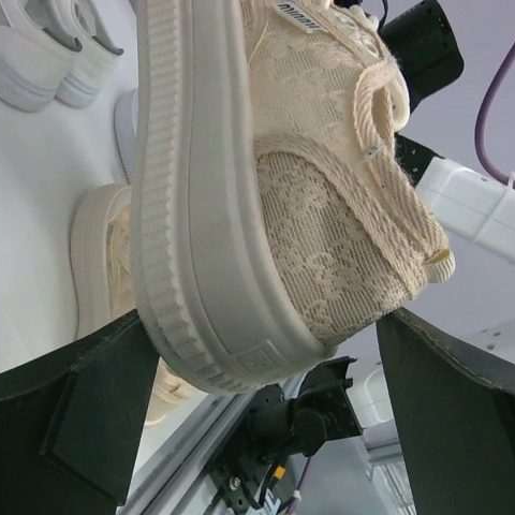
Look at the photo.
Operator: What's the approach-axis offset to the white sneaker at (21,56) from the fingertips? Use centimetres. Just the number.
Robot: 30.1
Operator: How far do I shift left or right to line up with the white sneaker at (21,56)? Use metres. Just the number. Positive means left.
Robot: 0.226
